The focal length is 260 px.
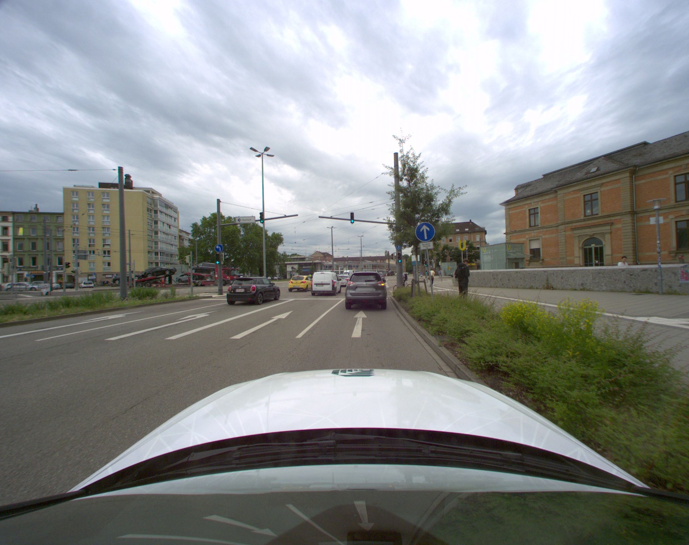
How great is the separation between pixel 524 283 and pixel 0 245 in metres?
97.0

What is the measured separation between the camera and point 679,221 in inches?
1031

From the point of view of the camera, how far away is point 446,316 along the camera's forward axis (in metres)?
5.92

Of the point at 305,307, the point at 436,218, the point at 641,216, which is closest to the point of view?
the point at 436,218

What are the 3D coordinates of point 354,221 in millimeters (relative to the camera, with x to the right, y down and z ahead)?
(411, -3786, 19978)

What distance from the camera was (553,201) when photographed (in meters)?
31.9

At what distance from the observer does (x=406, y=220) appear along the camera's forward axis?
1109cm

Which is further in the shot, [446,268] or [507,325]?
[446,268]

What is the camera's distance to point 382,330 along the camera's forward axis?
7025 millimetres

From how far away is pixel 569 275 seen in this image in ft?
49.9

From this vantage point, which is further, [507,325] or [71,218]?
[71,218]

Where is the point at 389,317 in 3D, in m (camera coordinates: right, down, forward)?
(1.43, 1.62, 9.07)

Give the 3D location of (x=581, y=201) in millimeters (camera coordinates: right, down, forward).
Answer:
(25857, -7667, 28666)

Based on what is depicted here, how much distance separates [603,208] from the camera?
27012 millimetres

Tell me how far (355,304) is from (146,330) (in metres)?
6.96

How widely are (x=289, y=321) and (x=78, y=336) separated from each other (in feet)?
17.2

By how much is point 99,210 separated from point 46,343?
77.0 metres

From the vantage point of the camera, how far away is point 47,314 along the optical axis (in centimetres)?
954

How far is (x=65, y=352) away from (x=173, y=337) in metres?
1.77

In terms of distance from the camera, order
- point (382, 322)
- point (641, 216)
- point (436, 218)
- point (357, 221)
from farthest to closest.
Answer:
point (641, 216) > point (357, 221) > point (436, 218) > point (382, 322)

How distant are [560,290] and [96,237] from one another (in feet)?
278

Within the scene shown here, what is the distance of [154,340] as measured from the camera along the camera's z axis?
19.7 ft

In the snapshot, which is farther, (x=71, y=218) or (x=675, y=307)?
(x=71, y=218)
